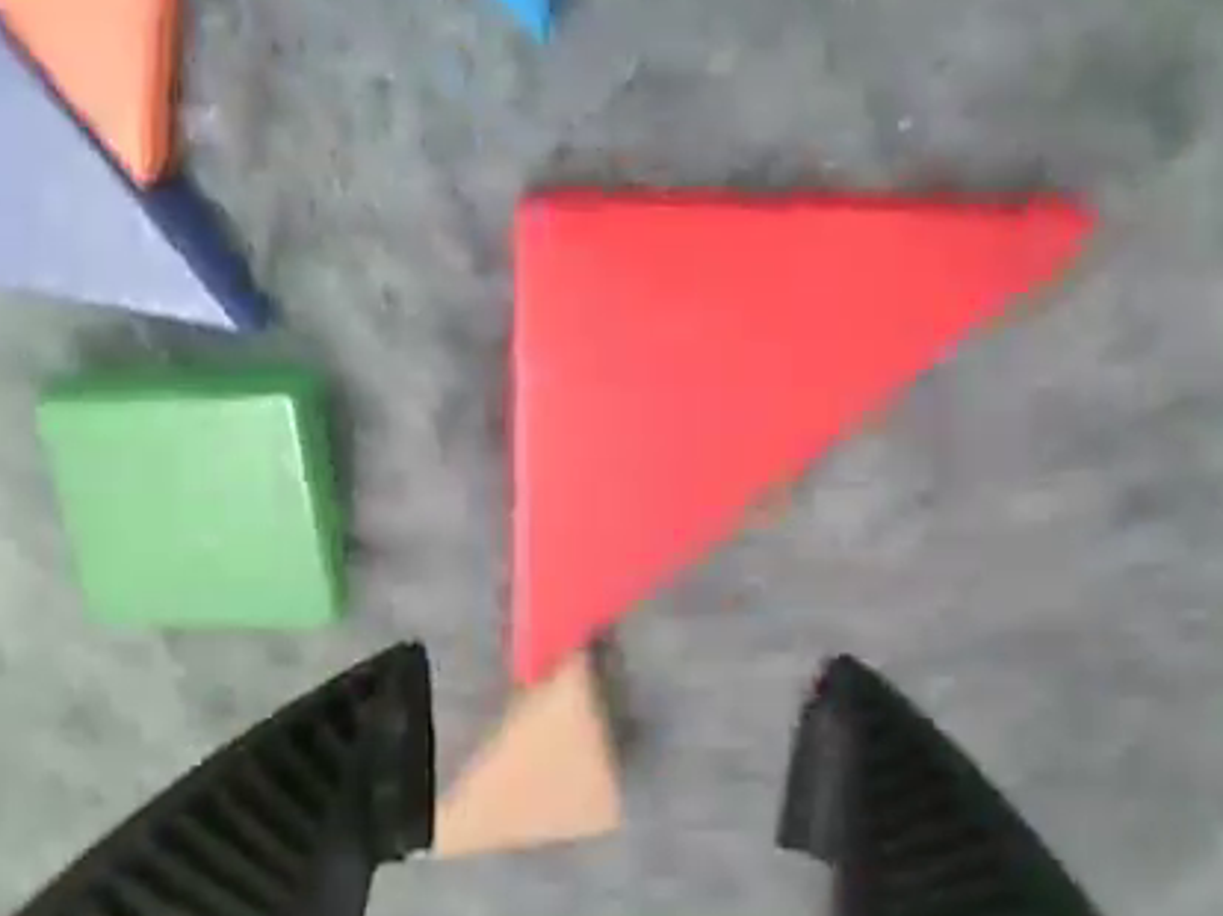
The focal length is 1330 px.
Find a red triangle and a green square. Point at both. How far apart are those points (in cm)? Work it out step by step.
Red triangle: pixel (701, 335), depth ≈ 16.4 cm
Green square: pixel (196, 489), depth ≈ 17.1 cm
Gap across the image ≈ 6.7 cm
Depth gap = 17.1 − 16.4 = 0.7 cm
Distance = √(gap across the image² + depth gap²) = √(6.7² + 0.7²) = 6.7 cm
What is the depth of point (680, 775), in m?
0.20
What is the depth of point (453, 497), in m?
0.18
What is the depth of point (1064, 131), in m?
0.16
